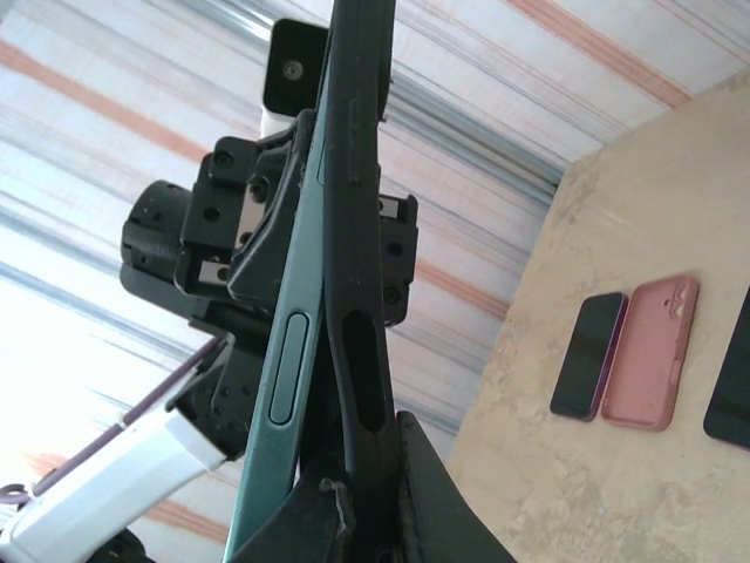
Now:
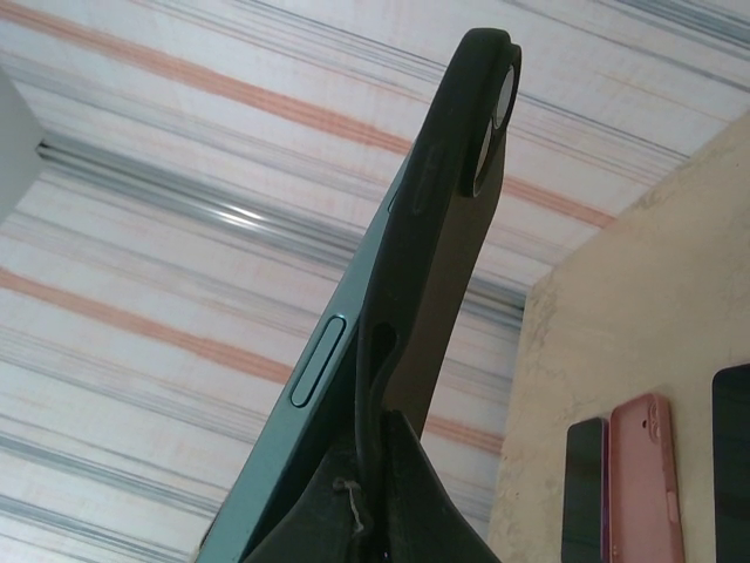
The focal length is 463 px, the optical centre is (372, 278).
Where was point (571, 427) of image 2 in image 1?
[587, 299]
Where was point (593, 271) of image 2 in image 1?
[648, 153]
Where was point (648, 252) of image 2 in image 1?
[721, 139]
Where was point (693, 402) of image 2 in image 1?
[725, 288]
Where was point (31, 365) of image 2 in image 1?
[59, 162]
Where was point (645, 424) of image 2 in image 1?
[667, 302]
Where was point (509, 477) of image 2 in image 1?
[510, 337]
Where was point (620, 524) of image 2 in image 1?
[617, 383]
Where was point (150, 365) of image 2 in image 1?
[178, 181]
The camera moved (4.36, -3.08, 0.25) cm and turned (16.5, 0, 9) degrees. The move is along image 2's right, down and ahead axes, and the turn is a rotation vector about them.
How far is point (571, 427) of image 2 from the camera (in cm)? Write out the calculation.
Match in image 1: (587, 299)
Lens distortion: small
Without the rotation = (587, 299) rotated by (-16.5, 0, -9) degrees = (608, 401)
Parallax in x = 608 − 571 = 37 px
Pixels from centre = 608 − 372 = 236 px
Depth = (focal length × move right − pixels from centre × move ahead) / parallax = (463 × 4.36 − 236 × 0.25) / 37 = (2018.68 − 59) / 37 = 1959.68 / 37 = 53.0 cm
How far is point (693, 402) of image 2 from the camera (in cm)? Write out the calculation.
Match in image 1: (725, 288)
Lens distortion: small
Without the rotation = (725, 288) rotated by (-16.5, 0, -9) degrees = (744, 367)
Parallax in x = 744 − 693 = 51 px
Pixels from centre = 744 − 372 = 372 px
Depth = (focal length × move right − pixels from centre × move ahead) / parallax = (463 × 4.36 − 372 × 0.25) / 51 = (2018.68 − 93) / 51 = 1925.68 / 51 = 37.8 cm
